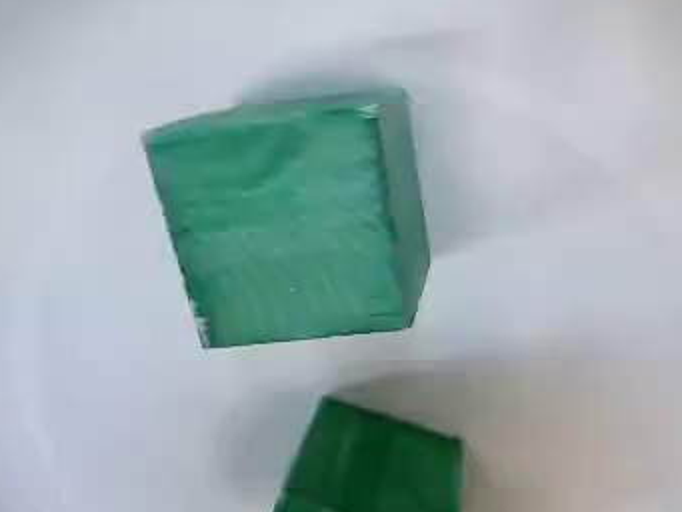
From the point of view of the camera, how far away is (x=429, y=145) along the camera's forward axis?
10.7 cm

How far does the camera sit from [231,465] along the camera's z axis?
127 millimetres

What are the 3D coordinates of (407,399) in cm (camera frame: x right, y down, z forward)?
(1.1, 2.5, 11.8)

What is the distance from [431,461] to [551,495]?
1.07 inches

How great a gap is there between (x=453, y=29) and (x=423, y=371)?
54 mm

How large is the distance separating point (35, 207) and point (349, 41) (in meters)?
0.058

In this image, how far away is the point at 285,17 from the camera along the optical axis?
0.355 feet

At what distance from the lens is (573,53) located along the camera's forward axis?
103mm

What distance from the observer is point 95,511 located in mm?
132

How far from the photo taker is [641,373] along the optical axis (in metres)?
0.112

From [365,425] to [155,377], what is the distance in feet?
0.128

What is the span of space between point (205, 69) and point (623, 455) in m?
0.094

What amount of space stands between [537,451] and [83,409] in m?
0.083

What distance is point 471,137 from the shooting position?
0.107 meters

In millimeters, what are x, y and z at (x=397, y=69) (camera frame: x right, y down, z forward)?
(8, -27, 106)

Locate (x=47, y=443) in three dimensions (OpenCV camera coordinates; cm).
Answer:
(-5.5, 3.5, 13.0)

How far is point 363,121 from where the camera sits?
0.275 feet

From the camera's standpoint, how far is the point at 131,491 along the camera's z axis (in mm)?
131
